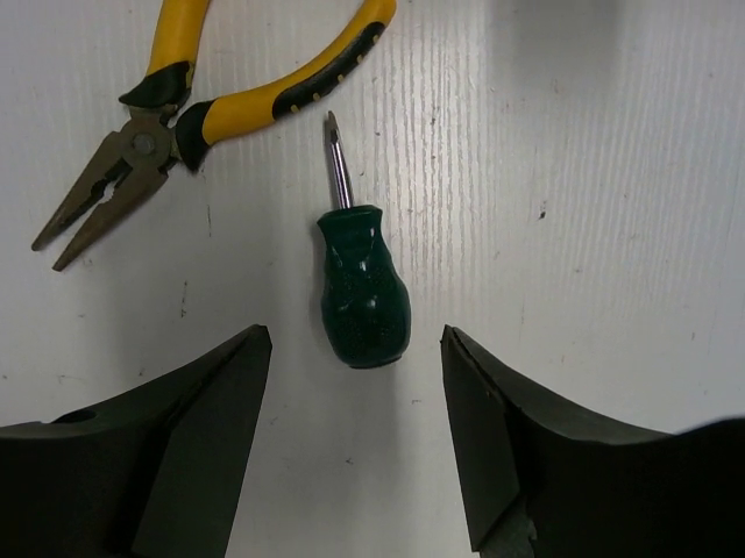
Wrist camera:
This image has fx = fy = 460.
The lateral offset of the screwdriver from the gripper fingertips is 0.4 cm to the right.
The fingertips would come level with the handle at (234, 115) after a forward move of 6.8 cm.
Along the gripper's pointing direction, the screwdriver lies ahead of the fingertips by 1.6 cm.
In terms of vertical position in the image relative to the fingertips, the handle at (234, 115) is further up.
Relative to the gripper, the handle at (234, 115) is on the left.
